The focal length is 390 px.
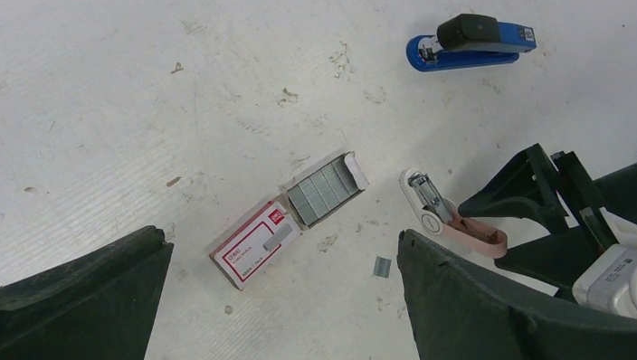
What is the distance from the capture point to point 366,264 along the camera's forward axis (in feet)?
1.181

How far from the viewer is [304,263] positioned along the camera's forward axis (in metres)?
0.336

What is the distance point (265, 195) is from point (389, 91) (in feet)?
0.548

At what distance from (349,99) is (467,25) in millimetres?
123

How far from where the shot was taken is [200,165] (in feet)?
1.018

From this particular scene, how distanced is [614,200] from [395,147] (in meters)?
0.177

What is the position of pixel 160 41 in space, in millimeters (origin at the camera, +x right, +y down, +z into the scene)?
(-127, -112, 310)

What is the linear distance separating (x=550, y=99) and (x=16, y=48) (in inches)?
21.56

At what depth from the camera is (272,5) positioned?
1.167 feet

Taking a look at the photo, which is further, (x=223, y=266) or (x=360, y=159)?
(x=360, y=159)

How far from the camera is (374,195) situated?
0.373 metres

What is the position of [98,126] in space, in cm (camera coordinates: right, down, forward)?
(-16.5, -4.0, 28.2)

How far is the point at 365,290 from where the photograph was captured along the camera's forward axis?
1.169ft

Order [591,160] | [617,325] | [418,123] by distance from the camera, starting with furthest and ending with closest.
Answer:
[591,160]
[418,123]
[617,325]

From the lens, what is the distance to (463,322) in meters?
0.091

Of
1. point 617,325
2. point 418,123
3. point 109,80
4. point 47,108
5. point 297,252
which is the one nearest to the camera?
point 617,325

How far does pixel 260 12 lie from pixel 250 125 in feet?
0.344

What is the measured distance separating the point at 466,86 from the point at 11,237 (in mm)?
439

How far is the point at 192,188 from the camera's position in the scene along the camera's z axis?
305 mm

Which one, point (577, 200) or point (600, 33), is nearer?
point (577, 200)

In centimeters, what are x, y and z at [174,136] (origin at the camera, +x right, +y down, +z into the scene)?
(-11.5, -3.5, 30.5)

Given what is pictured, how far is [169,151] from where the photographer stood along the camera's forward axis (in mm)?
301

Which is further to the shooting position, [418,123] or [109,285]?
[418,123]
